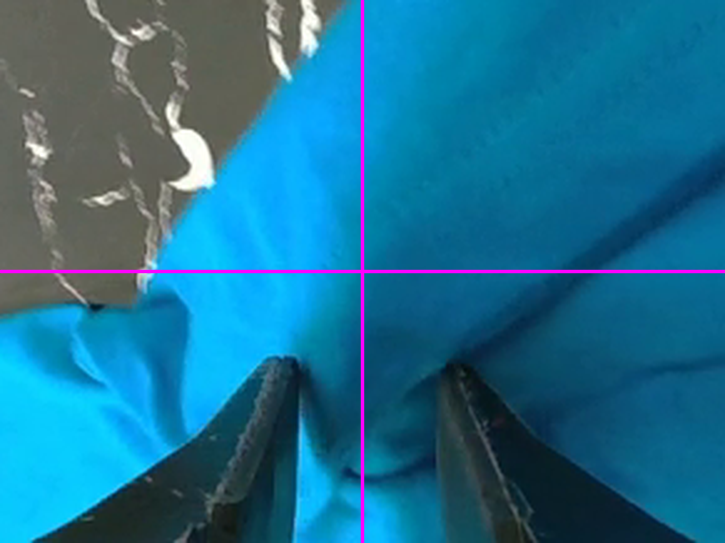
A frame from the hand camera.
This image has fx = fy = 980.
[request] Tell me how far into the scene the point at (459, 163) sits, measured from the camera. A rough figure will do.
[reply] 14 cm
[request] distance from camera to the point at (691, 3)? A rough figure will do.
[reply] 12 cm
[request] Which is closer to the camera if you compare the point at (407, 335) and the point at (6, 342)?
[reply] The point at (407, 335)
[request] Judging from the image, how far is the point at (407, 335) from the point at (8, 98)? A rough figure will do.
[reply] 13 cm
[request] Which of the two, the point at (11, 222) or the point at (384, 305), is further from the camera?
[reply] The point at (11, 222)
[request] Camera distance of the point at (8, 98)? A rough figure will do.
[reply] 23 cm
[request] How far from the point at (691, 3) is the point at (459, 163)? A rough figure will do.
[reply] 4 cm
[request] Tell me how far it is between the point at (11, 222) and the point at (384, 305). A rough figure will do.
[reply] 13 cm
